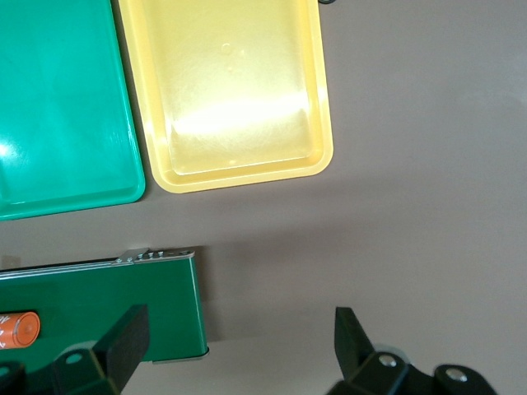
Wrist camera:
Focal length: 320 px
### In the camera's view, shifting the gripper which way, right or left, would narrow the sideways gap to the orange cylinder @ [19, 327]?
left

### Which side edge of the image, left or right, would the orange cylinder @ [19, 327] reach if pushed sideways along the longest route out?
right

